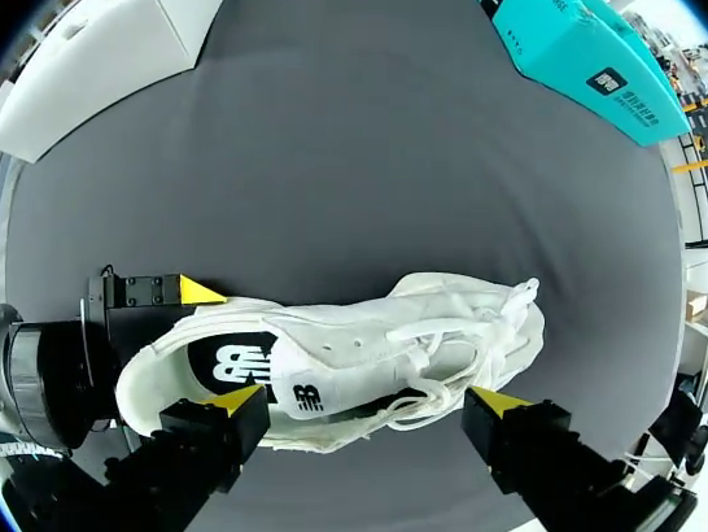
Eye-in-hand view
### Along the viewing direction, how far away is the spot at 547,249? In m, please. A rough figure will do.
about 0.23m

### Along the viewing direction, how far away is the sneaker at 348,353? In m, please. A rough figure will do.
about 0.11m

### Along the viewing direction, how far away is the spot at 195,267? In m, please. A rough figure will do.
about 0.20m

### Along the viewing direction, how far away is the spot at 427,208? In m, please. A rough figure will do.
about 0.22m

